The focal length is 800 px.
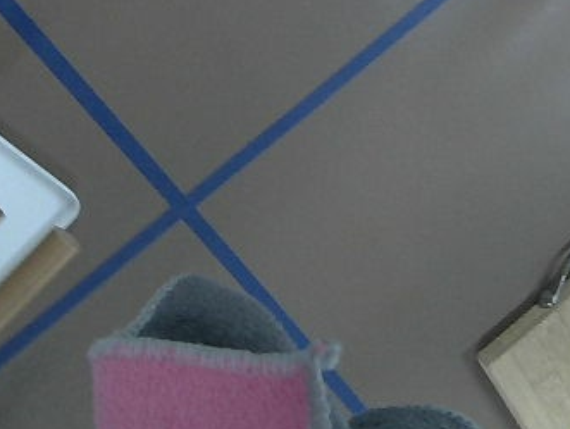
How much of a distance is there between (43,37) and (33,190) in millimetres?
82

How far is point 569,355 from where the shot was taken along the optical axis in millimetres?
600

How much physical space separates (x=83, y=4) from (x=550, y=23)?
295 mm

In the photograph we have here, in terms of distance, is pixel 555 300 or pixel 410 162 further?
pixel 555 300

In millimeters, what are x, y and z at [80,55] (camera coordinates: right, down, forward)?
(-107, -83, 414)

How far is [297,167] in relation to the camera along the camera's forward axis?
0.483 metres

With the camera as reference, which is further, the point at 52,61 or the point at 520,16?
the point at 520,16

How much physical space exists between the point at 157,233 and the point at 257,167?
0.228 ft

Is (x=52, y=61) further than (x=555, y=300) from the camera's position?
No

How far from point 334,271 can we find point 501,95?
158 millimetres

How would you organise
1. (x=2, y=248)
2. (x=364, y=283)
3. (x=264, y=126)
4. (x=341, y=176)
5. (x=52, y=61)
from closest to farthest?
(x=52, y=61) < (x=2, y=248) < (x=264, y=126) < (x=341, y=176) < (x=364, y=283)

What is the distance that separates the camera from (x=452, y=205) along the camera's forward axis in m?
0.533

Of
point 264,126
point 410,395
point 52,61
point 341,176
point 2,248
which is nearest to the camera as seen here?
point 52,61

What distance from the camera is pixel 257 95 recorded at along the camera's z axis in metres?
0.457

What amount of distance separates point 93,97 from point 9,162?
0.182 ft

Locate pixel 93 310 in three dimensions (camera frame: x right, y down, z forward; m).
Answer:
(-0.110, 0.055, 0.469)

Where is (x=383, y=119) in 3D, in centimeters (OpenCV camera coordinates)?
(6.1, -5.9, 49.2)

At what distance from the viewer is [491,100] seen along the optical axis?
51.5 cm

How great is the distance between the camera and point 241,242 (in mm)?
487

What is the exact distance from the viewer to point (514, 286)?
578 mm

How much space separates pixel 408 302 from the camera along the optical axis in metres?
0.549

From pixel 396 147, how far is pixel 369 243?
0.216 feet

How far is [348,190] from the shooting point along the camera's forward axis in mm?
501
